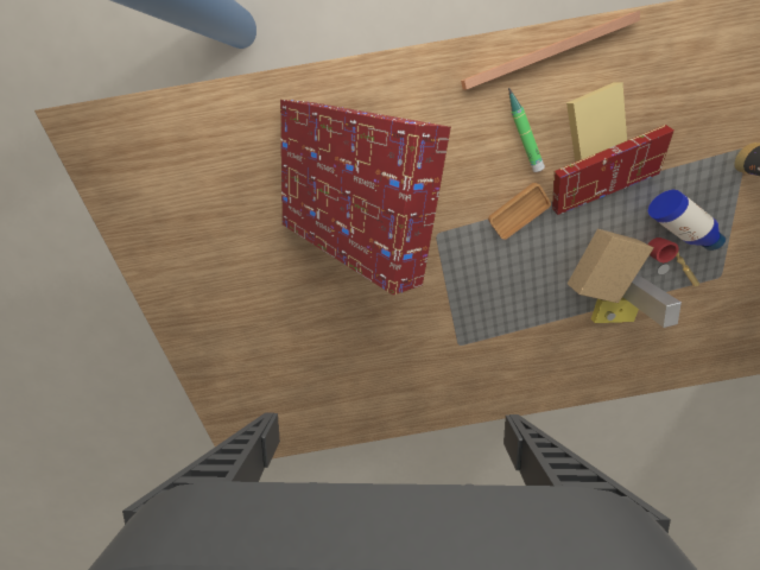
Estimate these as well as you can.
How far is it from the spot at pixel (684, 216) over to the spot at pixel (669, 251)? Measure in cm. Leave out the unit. 8.3
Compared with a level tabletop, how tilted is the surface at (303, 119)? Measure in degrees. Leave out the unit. 54
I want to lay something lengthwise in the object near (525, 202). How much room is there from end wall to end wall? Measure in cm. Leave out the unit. 8.2
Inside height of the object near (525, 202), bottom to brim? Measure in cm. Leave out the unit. 0.8
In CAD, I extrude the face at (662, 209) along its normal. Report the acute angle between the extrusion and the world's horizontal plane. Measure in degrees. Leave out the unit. 1
